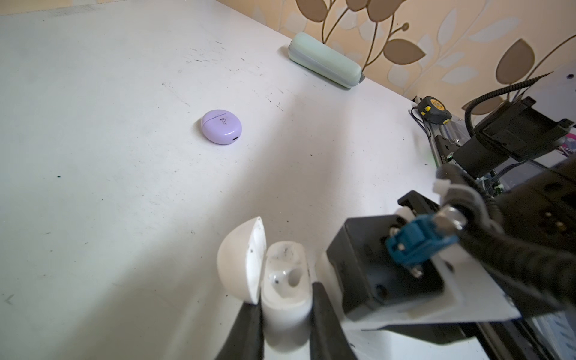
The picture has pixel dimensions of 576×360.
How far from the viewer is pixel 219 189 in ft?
0.71

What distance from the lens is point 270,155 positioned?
27.2cm

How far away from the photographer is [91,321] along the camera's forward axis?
131mm

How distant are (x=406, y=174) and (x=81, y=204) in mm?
418

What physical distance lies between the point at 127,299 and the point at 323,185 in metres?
0.22

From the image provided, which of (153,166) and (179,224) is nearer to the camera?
(179,224)

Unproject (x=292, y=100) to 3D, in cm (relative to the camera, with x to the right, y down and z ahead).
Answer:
(0.9, -13.8, 37.5)

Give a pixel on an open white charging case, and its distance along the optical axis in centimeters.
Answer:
(286, 299), 7.4 centimeters

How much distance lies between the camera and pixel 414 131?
0.46 metres

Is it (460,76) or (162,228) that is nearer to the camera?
(162,228)

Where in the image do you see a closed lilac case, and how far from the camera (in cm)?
(221, 126), 24.5 cm

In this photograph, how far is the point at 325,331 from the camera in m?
0.07

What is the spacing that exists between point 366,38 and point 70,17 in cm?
64.6

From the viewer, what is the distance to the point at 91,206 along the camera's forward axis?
0.556ft

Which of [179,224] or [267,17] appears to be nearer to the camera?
[179,224]

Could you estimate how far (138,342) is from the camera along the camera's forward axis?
13.2 centimetres

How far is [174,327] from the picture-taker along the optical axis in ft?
0.46

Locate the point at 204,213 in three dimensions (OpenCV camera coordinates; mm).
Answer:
(-81, 31, 196)
